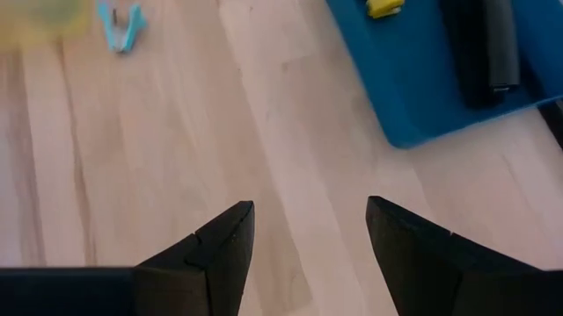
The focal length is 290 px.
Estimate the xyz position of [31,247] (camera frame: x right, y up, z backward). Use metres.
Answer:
(-0.247, -0.087, -0.277)

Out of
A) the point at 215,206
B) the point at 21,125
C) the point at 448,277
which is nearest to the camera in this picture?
the point at 448,277

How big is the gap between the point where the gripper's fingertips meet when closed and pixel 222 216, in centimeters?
3.7

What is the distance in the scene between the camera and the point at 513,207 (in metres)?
0.28

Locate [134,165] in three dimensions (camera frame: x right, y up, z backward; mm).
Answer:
(-155, -7, -298)

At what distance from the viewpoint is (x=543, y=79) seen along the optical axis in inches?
11.62

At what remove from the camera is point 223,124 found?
1.014 ft

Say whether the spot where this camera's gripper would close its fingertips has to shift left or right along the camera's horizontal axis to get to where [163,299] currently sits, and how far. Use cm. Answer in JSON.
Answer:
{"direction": "left", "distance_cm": 2.8}

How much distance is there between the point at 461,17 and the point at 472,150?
0.485 ft

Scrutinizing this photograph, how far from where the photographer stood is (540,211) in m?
0.28

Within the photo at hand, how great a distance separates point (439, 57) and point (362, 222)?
213 mm

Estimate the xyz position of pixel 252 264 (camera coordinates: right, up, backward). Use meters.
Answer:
(-0.028, -0.101, -0.273)

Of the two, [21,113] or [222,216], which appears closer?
[222,216]

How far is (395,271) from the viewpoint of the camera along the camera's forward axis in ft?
0.28

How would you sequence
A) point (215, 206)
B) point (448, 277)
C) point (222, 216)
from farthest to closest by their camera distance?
point (215, 206), point (222, 216), point (448, 277)

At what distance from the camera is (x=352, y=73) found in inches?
12.76

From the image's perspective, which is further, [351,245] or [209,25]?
[209,25]

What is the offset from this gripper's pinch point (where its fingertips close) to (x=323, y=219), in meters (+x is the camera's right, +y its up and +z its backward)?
(0.030, -0.041, -0.174)

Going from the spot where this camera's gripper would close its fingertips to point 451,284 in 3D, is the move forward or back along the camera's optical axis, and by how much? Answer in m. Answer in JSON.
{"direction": "back", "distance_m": 0.049}

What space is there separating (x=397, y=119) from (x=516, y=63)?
0.14 metres

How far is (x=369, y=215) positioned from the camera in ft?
0.34

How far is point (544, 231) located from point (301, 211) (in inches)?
9.45

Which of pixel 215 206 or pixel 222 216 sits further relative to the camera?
pixel 215 206

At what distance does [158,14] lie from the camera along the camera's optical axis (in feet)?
1.13

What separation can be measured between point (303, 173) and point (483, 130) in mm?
201

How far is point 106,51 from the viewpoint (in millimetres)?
333

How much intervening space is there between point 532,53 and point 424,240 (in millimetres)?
348
